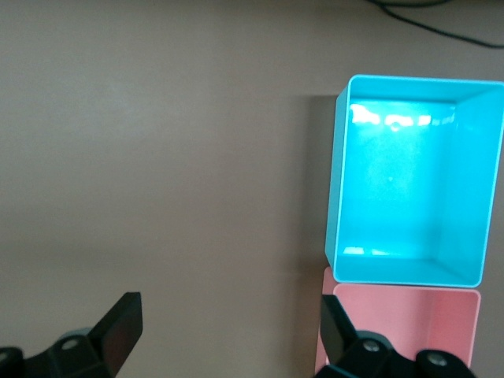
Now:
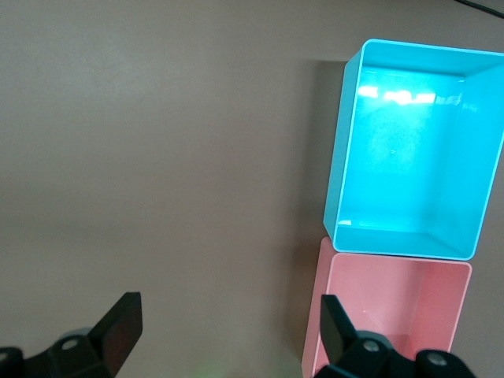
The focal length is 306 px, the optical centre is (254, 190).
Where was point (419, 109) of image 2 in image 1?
[413, 137]
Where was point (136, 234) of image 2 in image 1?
[141, 269]
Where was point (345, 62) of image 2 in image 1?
[336, 96]
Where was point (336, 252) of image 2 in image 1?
[337, 283]
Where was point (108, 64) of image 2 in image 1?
[112, 109]
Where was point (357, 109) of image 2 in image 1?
[350, 139]
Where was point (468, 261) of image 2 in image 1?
[476, 289]
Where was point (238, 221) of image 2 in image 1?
[240, 254]
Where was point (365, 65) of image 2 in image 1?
[353, 98]
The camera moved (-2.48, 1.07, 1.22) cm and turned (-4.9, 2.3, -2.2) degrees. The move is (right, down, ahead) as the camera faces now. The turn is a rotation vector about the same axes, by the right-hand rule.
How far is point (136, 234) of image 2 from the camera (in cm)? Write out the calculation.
Same point in image 1: (141, 269)
Lens distortion: small
Corrected for the turn = (141, 269) rotated by (4.9, -2.3, 2.2) degrees = (127, 238)
Parallax in x = 127 - 136 = -9 px, too small to triangulate
Depth ≈ 58.2 cm
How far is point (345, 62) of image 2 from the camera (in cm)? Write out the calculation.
Same point in image 1: (336, 96)
Lens distortion: small
Corrected for the turn = (336, 96) rotated by (4.9, -2.3, 2.2) degrees = (329, 71)
Parallax in x = 329 - 345 = -16 px
Pixels from centre = 329 - 254 = 75 px
Depth = (focal length · move right - pixels from centre · move ahead) / parallax = (306 · (-2.48) - 75 · 1.22) / (-16) = (-758.88 - 91.5) / (-16) = -850.38 / (-16) = 53.1 cm
